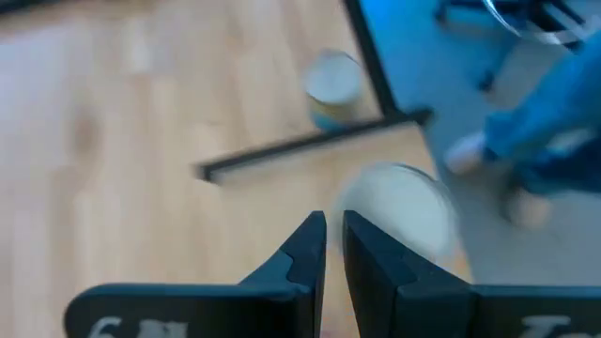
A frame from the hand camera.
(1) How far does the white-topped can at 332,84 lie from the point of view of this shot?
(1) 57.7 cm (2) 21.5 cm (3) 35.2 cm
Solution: 3
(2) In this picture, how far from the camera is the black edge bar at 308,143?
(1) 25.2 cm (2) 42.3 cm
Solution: 1
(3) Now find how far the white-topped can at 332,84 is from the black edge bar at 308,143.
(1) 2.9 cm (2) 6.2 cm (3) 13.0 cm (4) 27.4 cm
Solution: 3
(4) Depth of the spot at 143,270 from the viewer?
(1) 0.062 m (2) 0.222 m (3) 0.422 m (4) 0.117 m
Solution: 3
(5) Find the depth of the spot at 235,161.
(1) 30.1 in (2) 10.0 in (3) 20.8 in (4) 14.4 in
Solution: 2
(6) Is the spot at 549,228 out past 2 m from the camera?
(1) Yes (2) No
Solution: 2
